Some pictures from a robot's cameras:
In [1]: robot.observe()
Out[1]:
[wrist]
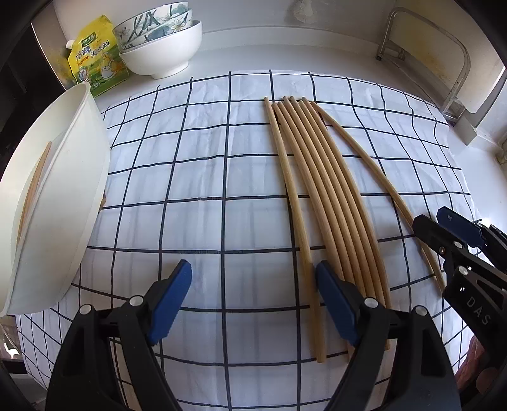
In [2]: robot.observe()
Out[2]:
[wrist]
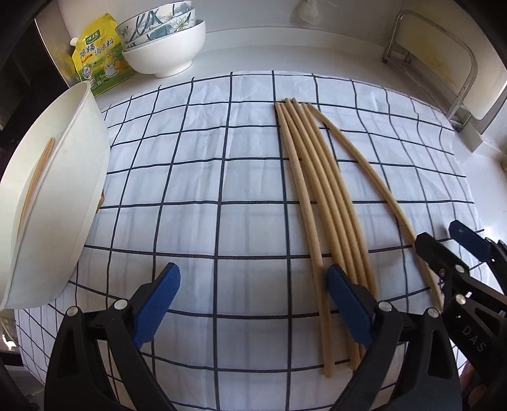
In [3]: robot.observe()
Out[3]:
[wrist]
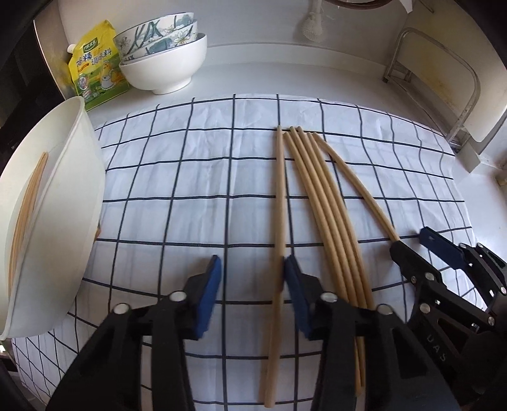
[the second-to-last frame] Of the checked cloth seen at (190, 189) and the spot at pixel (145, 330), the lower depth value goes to the spot at pixel (145, 330).
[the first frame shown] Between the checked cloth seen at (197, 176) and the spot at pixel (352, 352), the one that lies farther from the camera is the checked cloth seen at (197, 176).
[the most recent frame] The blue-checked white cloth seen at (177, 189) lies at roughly 15 centimeters from the camera.
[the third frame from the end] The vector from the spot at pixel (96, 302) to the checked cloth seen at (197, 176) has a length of 14 centimeters.
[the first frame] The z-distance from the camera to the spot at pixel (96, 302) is 11 centimeters.
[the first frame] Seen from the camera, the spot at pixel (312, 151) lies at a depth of 15 centimeters.
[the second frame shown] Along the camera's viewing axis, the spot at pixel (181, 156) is 16 centimeters out.
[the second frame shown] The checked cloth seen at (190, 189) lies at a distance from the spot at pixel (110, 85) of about 36 centimeters.
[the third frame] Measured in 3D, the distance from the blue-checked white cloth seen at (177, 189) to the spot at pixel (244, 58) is 29 centimeters.
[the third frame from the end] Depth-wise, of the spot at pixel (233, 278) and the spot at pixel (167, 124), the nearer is the spot at pixel (233, 278).
